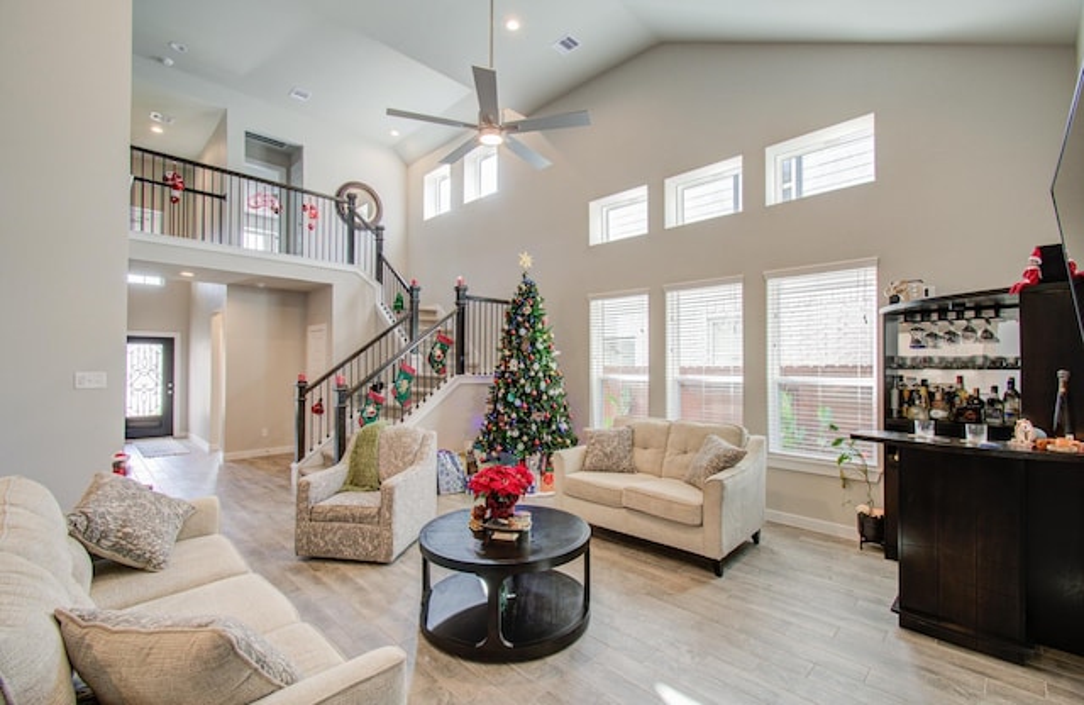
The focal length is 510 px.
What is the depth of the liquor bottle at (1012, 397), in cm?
325.2
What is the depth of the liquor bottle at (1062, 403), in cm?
273.8
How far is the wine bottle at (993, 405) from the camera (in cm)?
332.8
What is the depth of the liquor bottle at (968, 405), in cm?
335.0
